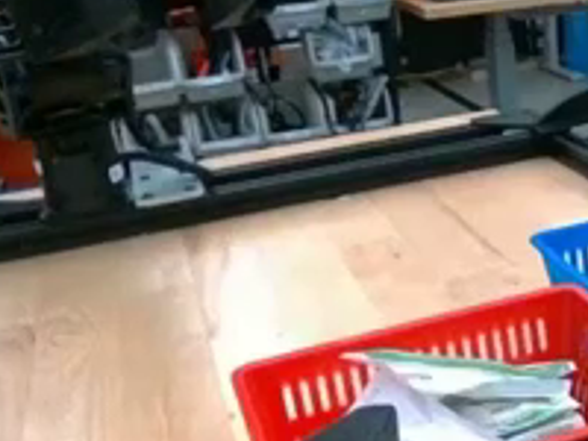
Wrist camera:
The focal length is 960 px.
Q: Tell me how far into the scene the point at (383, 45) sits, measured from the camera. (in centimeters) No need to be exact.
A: 244 cm
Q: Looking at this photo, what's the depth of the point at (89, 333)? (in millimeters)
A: 597 mm
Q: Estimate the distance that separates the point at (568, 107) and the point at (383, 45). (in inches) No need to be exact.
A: 67 in
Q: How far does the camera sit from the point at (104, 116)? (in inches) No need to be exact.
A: 29 in
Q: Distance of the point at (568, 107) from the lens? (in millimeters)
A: 782 mm
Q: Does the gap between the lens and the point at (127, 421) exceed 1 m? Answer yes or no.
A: no
